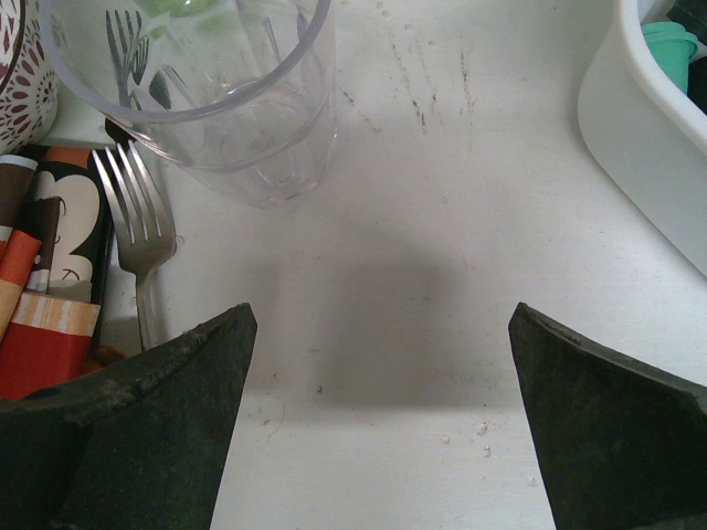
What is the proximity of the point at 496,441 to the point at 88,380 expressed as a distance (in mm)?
143

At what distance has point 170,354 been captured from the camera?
3.87 inches

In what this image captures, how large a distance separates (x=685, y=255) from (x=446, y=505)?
139 mm

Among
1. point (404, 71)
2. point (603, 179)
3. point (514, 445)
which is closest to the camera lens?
point (514, 445)

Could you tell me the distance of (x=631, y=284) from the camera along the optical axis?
0.176 m

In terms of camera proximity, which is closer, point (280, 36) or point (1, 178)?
point (1, 178)

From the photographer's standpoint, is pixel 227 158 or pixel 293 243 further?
pixel 293 243

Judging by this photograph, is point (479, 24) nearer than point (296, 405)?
No

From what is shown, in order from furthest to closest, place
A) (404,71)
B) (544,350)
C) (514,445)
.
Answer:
1. (404,71)
2. (514,445)
3. (544,350)

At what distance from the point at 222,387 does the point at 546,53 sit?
0.671 feet

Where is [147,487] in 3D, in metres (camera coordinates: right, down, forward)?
(-0.038, 0.040, 0.078)

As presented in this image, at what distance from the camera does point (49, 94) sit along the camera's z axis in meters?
0.181

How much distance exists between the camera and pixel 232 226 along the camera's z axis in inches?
7.74

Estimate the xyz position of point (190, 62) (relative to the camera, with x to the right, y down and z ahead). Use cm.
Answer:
(-7.2, -8.9, 18.8)

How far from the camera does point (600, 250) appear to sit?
18.0 centimetres

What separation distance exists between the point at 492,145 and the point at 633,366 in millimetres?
134

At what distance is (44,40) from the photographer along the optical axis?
0.119 metres

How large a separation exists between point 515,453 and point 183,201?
0.586ft

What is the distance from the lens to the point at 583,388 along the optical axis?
9.5cm

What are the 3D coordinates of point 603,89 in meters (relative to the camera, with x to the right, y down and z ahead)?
(0.091, -0.065, 0.157)

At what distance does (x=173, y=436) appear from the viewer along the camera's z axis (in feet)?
0.288

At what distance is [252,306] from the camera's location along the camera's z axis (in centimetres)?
18.7

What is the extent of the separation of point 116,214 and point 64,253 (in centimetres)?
2.7
